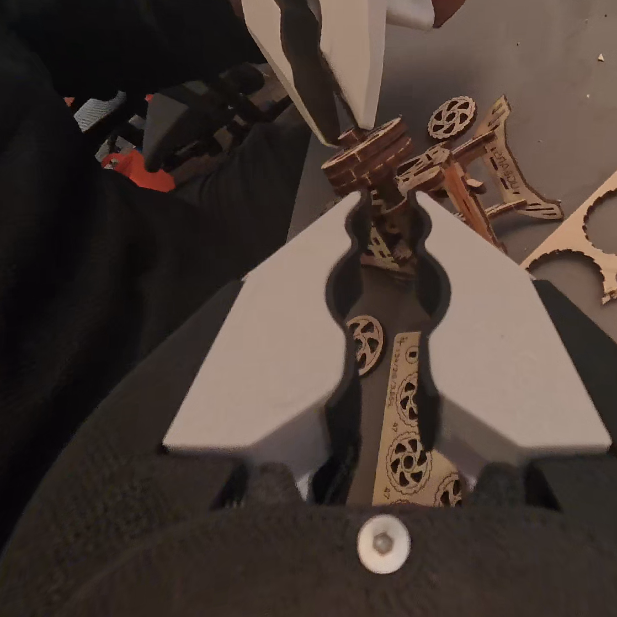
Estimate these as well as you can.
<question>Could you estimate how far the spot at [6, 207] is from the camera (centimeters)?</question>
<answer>25.2 cm</answer>
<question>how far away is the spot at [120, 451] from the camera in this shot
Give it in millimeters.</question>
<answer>72 mm</answer>
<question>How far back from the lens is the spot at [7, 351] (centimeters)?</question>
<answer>23.9 cm</answer>
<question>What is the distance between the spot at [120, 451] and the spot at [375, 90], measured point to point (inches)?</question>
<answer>4.6 in</answer>
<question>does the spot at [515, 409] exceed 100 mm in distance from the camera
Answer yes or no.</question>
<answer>no</answer>
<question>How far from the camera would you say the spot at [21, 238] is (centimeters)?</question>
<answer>25.2 cm</answer>
